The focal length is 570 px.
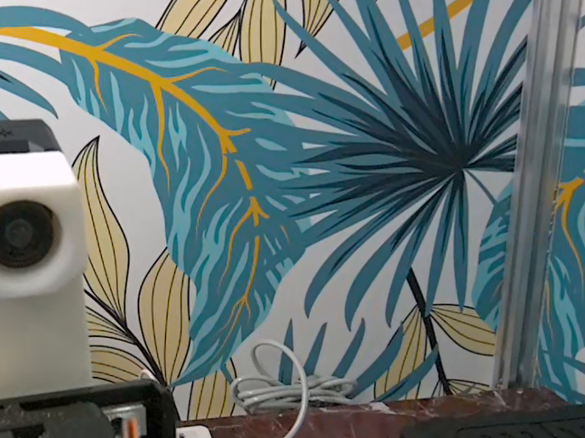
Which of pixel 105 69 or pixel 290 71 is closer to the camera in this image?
pixel 105 69

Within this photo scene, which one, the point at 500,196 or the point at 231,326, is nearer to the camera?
the point at 231,326

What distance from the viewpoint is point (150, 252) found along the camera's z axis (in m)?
0.710

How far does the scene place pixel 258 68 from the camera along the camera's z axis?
70.3 centimetres

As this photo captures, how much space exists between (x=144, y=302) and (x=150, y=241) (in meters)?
0.077

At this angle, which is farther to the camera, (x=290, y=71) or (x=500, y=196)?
(x=500, y=196)

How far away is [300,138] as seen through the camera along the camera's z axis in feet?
2.436

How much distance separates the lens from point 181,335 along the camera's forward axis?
2.458ft

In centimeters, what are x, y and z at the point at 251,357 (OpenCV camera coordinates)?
(-5.7, 17.4, 78.6)

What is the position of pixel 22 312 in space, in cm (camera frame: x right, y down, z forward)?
(-7.2, 2.4, 14.2)

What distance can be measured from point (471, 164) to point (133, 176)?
1.374 feet

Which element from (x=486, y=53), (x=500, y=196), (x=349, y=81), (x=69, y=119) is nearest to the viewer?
(x=69, y=119)

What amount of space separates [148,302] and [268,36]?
0.331 m

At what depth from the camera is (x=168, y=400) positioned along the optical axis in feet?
0.606

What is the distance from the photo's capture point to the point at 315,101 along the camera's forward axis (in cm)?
73.7

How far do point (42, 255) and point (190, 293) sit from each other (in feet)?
2.019

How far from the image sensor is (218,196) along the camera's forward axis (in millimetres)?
723

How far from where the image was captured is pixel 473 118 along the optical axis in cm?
81.4

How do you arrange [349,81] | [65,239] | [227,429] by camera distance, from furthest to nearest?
[349,81]
[227,429]
[65,239]

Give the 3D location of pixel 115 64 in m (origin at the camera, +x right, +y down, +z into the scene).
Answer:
(-0.200, -0.166, 0.642)

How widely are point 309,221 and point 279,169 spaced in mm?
76

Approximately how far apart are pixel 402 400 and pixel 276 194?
29.1 centimetres

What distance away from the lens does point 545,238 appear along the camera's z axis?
0.851 m
